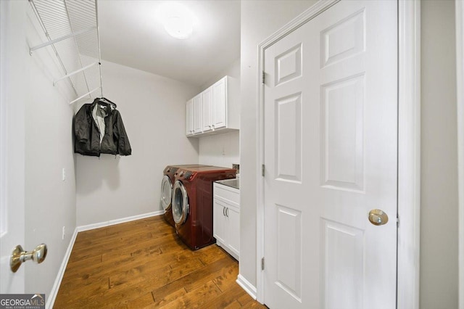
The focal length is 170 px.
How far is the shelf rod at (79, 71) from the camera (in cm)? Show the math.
Endpoints: (52, 83), (99, 62)
True span: about 41.1 cm
Span in the image = sqrt((99 - 52)^2 + (83 - 62)^2) = 51 px
Distance = focal length * true span / span in the image = 170 * 41.1 / 51 = 137.0 cm
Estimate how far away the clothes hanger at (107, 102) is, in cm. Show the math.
Endpoints: (99, 99), (117, 106)
True span: about 29.0 cm
Span in the image = sqrt((117 - 99)^2 + (106 - 99)^2) = 19 px
Distance = focal length * true span / span in the image = 170 * 29.0 / 19 = 259.5 cm
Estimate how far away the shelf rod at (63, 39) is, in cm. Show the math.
Endpoints: (29, 50), (95, 26)
True span: about 39.0 cm
Span in the image = sqrt((95 - 29)^2 + (50 - 26)^2) = 70 px
Distance = focal length * true span / span in the image = 170 * 39.0 / 70 = 94.7 cm
